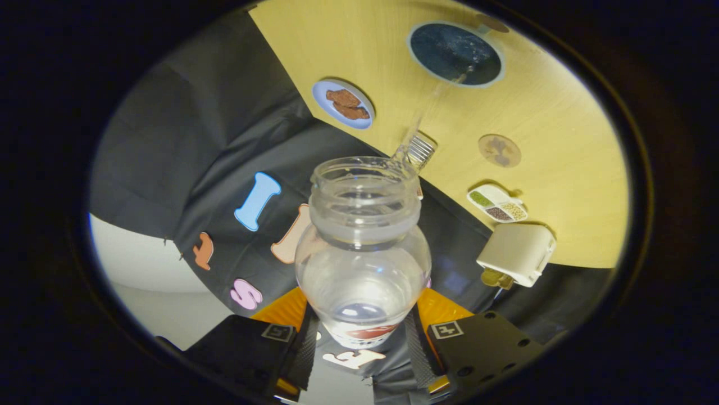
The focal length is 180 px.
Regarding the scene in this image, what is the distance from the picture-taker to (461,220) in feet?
2.29

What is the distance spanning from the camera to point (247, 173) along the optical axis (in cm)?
76.7

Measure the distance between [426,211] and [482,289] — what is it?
53.7cm

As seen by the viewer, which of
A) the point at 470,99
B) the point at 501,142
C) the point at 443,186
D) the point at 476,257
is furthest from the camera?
the point at 476,257

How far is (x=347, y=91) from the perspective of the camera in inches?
13.17

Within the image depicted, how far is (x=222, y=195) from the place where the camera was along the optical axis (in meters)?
0.78

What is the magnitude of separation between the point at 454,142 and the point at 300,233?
0.68 metres

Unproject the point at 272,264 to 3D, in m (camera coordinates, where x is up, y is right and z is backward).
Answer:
(-0.292, -0.424, -0.745)

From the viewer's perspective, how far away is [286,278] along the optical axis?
2.412ft

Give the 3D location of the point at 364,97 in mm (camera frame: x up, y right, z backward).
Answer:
(289, 3, -340)

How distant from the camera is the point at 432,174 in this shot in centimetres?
53.5

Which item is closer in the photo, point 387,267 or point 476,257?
point 387,267

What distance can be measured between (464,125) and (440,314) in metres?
0.34

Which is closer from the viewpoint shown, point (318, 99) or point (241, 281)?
point (318, 99)

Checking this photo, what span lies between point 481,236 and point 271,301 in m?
1.06

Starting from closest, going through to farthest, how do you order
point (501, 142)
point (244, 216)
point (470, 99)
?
point (470, 99), point (501, 142), point (244, 216)

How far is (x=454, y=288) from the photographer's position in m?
0.68

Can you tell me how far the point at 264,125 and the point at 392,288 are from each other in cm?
98.4

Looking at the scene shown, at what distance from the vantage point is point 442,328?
0.06 meters

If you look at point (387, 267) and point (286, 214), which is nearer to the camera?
point (387, 267)

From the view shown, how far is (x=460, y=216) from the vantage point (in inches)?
27.58

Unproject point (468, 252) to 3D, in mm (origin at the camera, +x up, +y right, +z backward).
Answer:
(-211, 455, -687)

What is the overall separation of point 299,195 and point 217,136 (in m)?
0.62
